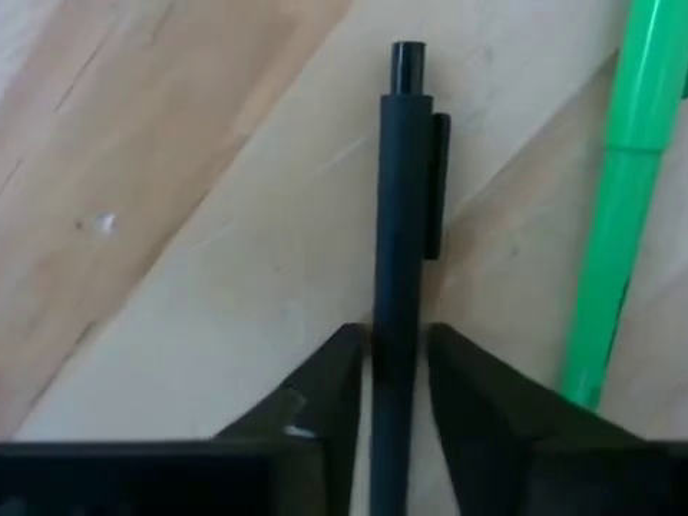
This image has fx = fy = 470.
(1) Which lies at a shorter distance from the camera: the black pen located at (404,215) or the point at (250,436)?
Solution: The point at (250,436) is closest.
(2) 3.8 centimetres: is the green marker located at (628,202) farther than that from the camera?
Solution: yes
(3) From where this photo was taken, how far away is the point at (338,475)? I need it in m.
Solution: I'd estimate 0.065 metres.
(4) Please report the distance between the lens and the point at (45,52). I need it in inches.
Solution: I'd say 3.7 inches.
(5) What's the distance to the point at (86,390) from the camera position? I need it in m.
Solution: The camera is 0.118 metres from the point at (86,390).
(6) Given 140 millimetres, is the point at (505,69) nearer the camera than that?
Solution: yes
